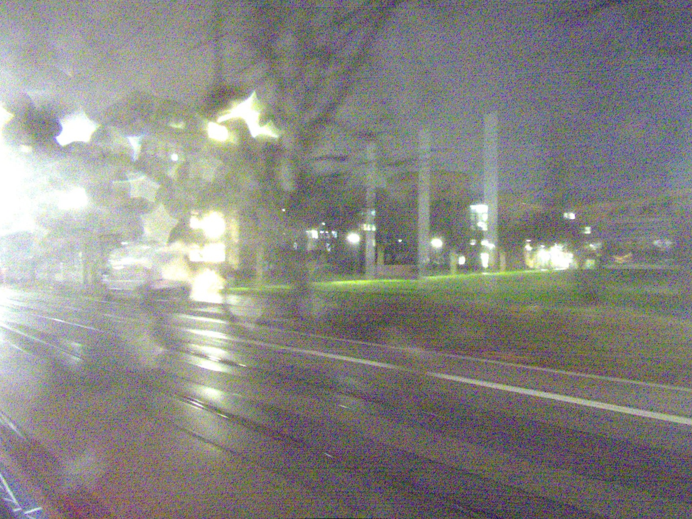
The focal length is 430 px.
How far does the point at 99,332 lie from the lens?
1030 centimetres

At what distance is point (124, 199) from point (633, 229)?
175 ft

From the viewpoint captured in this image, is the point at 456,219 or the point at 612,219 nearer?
the point at 612,219

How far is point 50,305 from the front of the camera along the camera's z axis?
17793mm

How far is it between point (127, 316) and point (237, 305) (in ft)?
14.3

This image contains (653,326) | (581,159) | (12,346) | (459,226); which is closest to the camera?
(653,326)

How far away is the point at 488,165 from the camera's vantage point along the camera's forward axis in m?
19.2

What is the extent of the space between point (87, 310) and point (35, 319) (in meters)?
3.35

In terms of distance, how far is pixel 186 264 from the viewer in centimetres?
1843

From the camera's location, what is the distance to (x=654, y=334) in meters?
6.93

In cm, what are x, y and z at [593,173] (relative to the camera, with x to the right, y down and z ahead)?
(1478, -497, 2593)

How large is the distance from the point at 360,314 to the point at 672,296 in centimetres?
1497

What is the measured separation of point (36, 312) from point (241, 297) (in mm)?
8453

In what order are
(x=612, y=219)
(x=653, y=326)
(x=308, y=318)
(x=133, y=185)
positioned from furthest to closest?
(x=133, y=185) > (x=612, y=219) > (x=308, y=318) > (x=653, y=326)

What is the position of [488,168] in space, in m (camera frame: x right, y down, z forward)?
(6.34, -3.93, 19.19)

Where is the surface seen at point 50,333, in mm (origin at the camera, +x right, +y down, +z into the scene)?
(-6872, 1680, 9959)

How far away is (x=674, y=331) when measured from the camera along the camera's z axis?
6.85 m

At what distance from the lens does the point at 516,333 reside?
8.22 metres

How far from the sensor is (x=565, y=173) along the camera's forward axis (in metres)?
26.3

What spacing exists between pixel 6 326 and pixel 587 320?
1343 cm

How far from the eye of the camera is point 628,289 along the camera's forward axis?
67.7 feet

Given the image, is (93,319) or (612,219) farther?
(612,219)

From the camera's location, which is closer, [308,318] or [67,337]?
[67,337]
